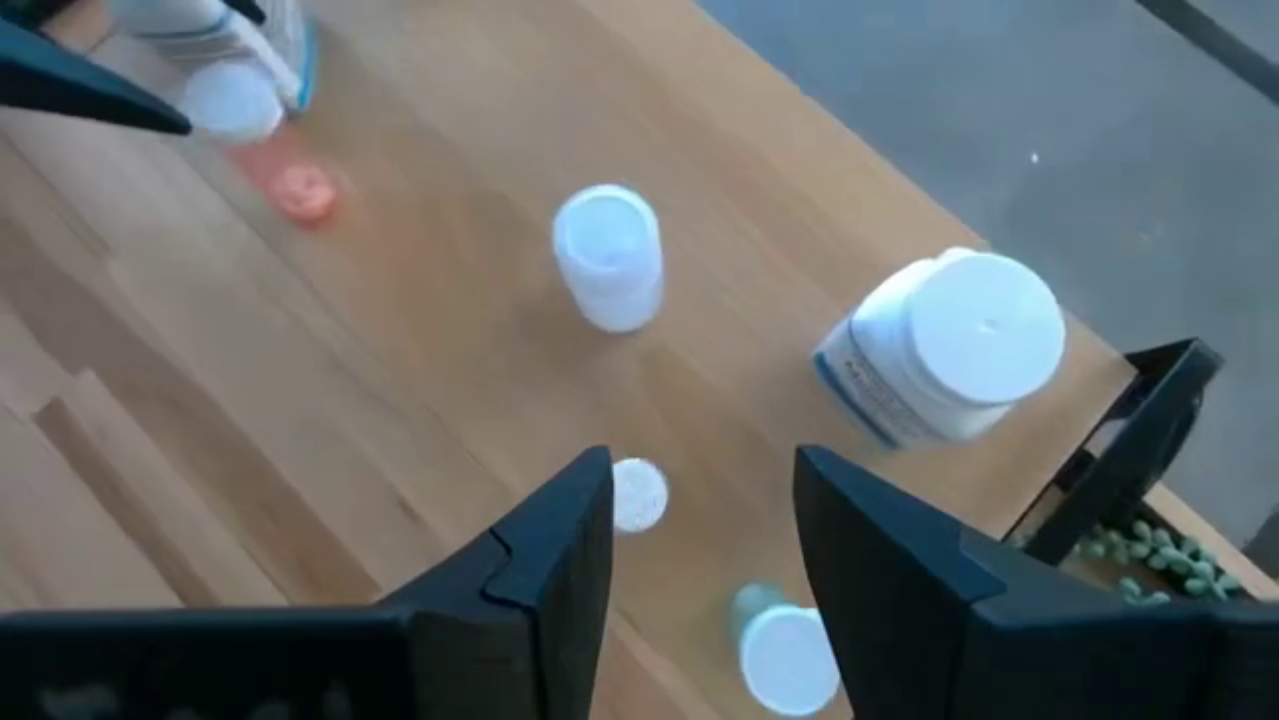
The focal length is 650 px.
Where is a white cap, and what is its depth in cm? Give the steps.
Position in the image: (984, 313)
Opposite edges: (931, 274), (1042, 385)
Size in the image = √((1042 − 931)² + (385 − 274)²) = 157 px
Physical size ≈ 3.8 cm
Distance = focal length × physical size ÷ size in the image = 650 × 3.8 ÷ 157 = 15.7 cm
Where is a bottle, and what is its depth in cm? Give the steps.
Position in the image: (606, 233)
Opposite edges: (558, 265), (661, 252)
Size in the image = √((661 − 558)² + (265 − 252)²) = 104 px
Physical size ≈ 3.1 cm
Distance = focal length × physical size ÷ size in the image = 650 × 3.1 ÷ 104 = 19.4 cm
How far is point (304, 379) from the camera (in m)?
0.390
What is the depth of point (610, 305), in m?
0.213
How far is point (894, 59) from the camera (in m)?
1.335
